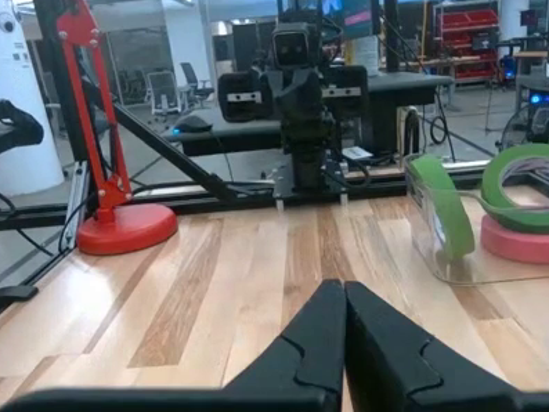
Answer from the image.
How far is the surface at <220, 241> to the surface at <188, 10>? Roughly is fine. about 3.9 m
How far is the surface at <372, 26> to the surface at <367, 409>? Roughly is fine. about 1.3 m
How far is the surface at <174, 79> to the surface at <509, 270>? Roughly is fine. about 3.9 m
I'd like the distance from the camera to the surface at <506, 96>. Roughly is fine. about 4.2 m
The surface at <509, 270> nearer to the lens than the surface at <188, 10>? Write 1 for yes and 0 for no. 1
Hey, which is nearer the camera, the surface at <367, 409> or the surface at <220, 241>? the surface at <367, 409>
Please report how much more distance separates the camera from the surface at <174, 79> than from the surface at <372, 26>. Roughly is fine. about 2.8 m
